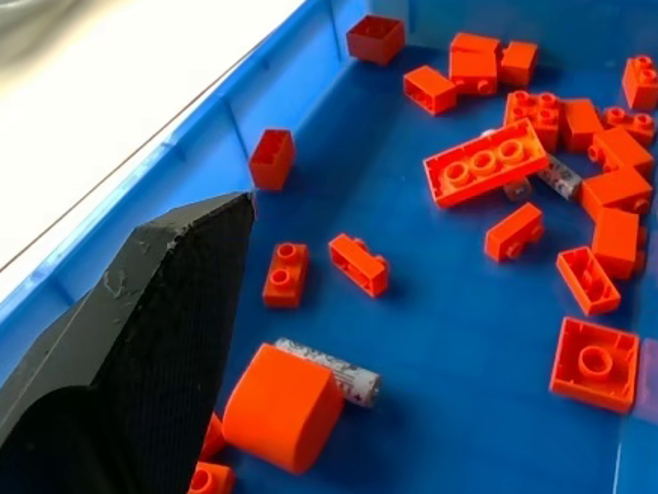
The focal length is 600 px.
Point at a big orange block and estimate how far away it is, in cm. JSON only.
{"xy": [280, 407], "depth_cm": 20.0}
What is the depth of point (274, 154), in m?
0.31
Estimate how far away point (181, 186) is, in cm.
27.3
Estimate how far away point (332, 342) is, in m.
0.25
